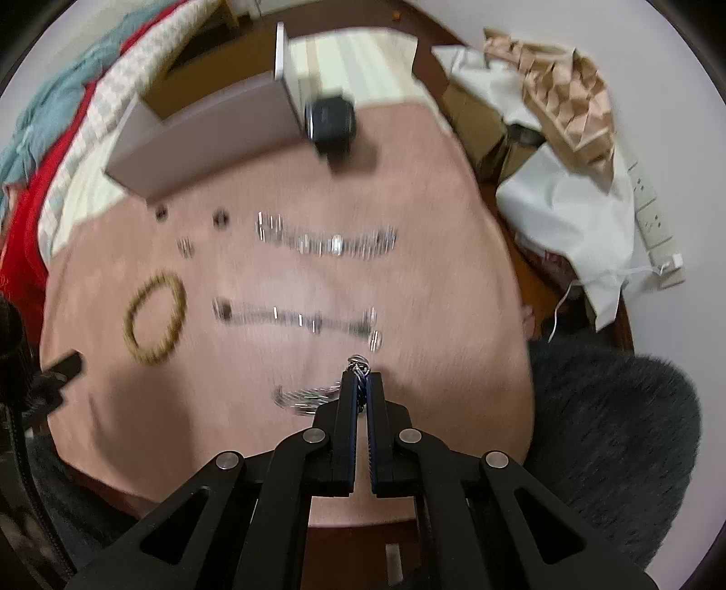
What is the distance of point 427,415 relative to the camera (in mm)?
163

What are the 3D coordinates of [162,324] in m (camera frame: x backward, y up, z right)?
(-0.190, -0.013, -0.165)

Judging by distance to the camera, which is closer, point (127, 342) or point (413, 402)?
point (413, 402)

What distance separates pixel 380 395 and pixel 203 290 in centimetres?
16.2

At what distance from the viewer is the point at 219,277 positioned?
7.53 inches

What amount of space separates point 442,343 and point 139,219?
310 millimetres

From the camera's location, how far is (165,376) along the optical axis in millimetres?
182

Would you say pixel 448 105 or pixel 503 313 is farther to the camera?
pixel 448 105

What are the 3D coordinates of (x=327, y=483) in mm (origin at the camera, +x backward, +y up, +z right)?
(-64, -47, -9)

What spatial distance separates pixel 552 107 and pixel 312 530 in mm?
839

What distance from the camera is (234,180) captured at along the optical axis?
20.7 cm

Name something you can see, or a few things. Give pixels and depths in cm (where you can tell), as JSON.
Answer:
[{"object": "box", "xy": [204, 131], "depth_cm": 16.4}, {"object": "chunky chain", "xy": [313, 394]}]

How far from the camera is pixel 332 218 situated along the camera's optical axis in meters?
0.191

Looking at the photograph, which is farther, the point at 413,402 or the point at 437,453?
the point at 413,402

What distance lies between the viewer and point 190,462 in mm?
167

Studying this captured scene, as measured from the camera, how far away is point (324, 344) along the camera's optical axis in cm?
17.6

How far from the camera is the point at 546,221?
466 millimetres

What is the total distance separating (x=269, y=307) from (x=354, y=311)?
5.8 cm
